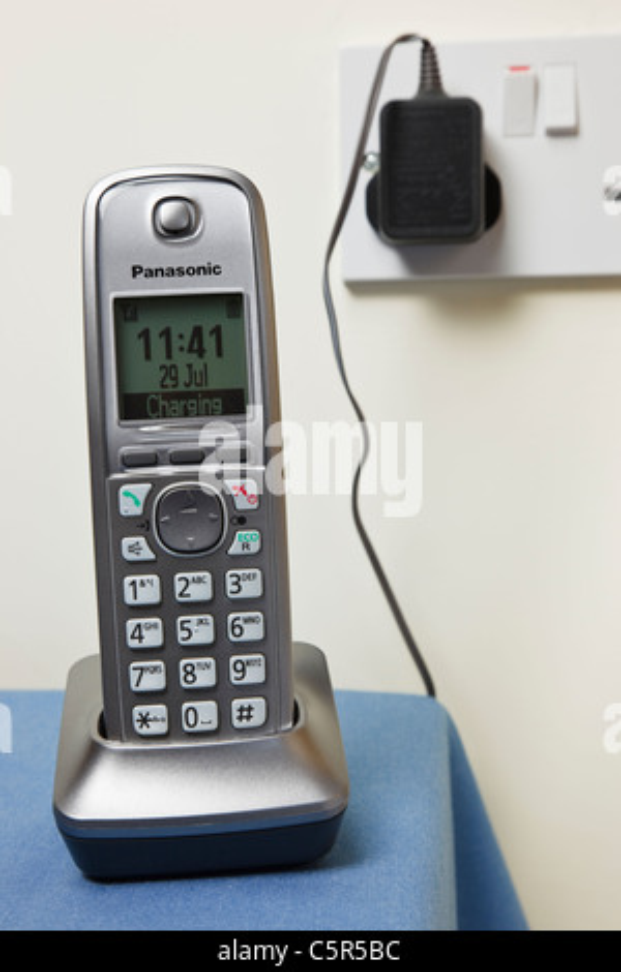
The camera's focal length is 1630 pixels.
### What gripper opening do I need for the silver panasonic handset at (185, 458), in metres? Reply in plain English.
Edge to edge, the silver panasonic handset at (185, 458) spans 0.047 metres.

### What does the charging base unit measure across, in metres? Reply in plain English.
For the charging base unit, the width is 0.075 metres.

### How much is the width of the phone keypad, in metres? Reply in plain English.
A grasp on the phone keypad requires a jaw opening of about 0.037 metres.

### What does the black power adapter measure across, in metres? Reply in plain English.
To fit around the black power adapter, the fingers should spread 0.034 metres.

